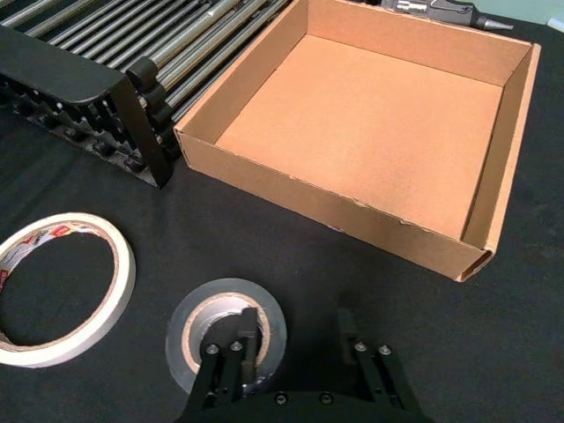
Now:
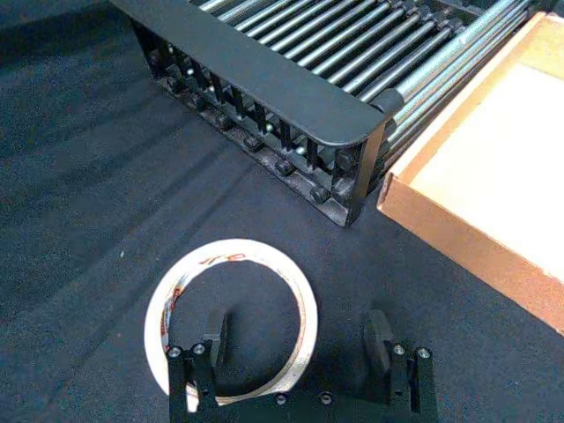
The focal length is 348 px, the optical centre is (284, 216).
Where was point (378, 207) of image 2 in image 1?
[189, 165]
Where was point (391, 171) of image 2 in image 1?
[175, 127]
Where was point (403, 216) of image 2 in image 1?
[204, 167]
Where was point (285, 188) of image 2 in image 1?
[108, 166]
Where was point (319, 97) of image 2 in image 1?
[72, 70]
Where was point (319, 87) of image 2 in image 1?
[73, 62]
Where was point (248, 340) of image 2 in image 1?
[74, 296]
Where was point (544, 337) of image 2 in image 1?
[319, 235]
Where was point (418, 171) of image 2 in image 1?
[222, 130]
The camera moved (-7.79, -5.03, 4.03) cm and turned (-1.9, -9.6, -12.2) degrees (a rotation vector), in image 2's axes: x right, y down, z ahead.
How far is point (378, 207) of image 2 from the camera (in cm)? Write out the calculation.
In image 1: (189, 165)
Lens distortion: small
Without the rotation = (189, 165) rotated by (1.9, 9.6, 12.2) degrees = (262, 142)
Disparity in x = 262 − 378 = -116 px
Pixels from centre = 262 − 284 = -22 px
Depth = (focal length × move right − pixels from centre × move ahead) ÷ disparity = (348 × (-7.79) − (-22) × 4.03) ÷ (-116) = (-2710.92 − (-88.66)) ÷ (-116) = -2622.26 ÷ (-116) = 22.6 cm
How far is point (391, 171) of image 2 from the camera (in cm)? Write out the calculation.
In image 1: (175, 127)
Lens distortion: small
Without the rotation = (175, 127) rotated by (1.9, 9.6, 12.2) degrees = (257, 103)
Disparity in x = 257 − 391 = -134 px
Pixels from centre = 257 − 284 = -27 px
Depth = (focal length × move right − pixels from centre × move ahead) ÷ disparity = (348 × (-7.79) − (-27) × 4.03) ÷ (-134) = (-2710.92 − (-108.81)) ÷ (-134) = -2602.11 ÷ (-134) = 19.4 cm
